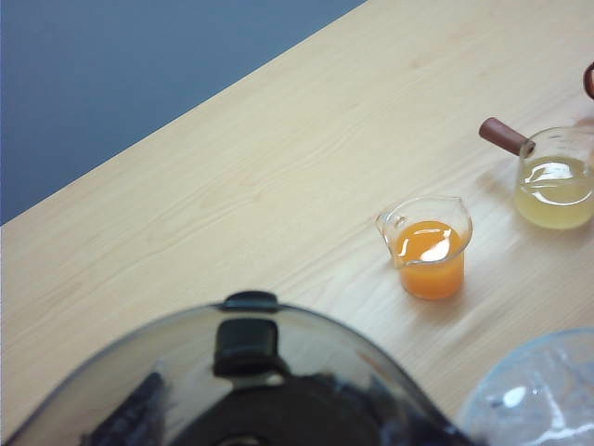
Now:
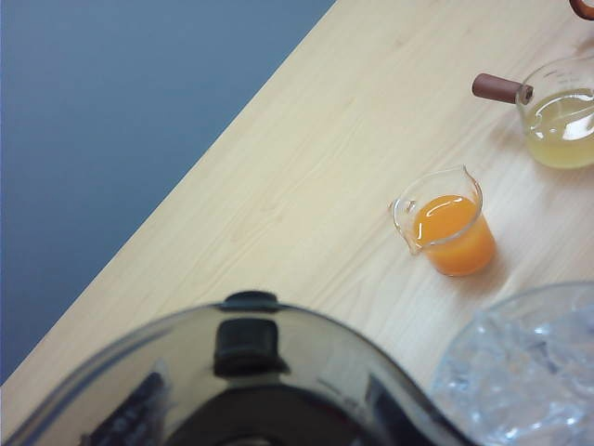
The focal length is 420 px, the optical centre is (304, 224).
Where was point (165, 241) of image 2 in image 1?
[127, 186]
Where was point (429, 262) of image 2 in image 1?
[399, 278]
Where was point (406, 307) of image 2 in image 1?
[367, 315]
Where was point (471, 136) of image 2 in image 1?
[464, 172]
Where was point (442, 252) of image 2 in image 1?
[419, 273]
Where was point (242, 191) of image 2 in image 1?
[224, 160]
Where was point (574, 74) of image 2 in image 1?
[573, 145]
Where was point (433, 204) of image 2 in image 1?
[422, 226]
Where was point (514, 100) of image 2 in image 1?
[517, 152]
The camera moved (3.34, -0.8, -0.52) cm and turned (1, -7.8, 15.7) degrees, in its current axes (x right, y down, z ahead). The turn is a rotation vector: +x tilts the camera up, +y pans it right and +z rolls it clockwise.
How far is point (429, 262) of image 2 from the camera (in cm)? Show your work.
In image 1: (399, 278)
Lens distortion: small
Without the rotation = (399, 278) rotated by (-1, 7.8, -15.7) degrees = (474, 251)
Shift in x = 474 - 429 = 45 px
Pixels from centre = 474 - 304 = 170 px
Depth = (focal length × move right - pixels from centre × move ahead) / shift = (420 × 3.34 - 170 × (-0.52)) / 45 = (1402.8 - (-88.4)) / 45 = 1491.2 / 45 = 33.1 cm
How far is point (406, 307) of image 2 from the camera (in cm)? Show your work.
In image 1: (367, 315)
Lens distortion: small
Without the rotation = (367, 315) rotated by (-1, 7.8, -15.7) degrees = (451, 297)
Shift in x = 451 - 406 = 45 px
Pixels from centre = 451 - 304 = 147 px
Depth = (focal length × move right - pixels from centre × move ahead) / shift = (420 × 3.34 - 147 × (-0.52)) / 45 = (1402.8 - (-76.44)) / 45 = 1479.24 / 45 = 32.9 cm
